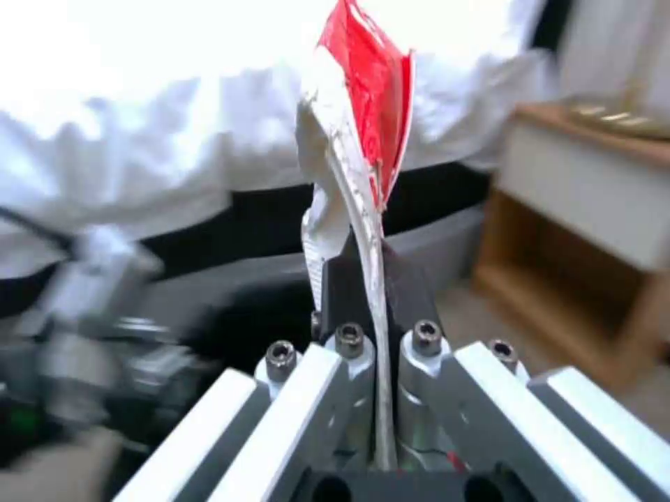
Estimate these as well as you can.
Question: Estimate the camera's range to the point at x=630, y=304. No need to be exact.
Answer: roughly 93 cm

Question: Estimate the camera's range to the point at x=450, y=111. No need to be exact.
Answer: roughly 70 cm

Question: Estimate the camera's range to the point at x=184, y=20. No need to be exact.
Answer: roughly 52 cm

Question: Estimate the camera's range to the point at x=456, y=173. No need to be exact.
Answer: roughly 96 cm

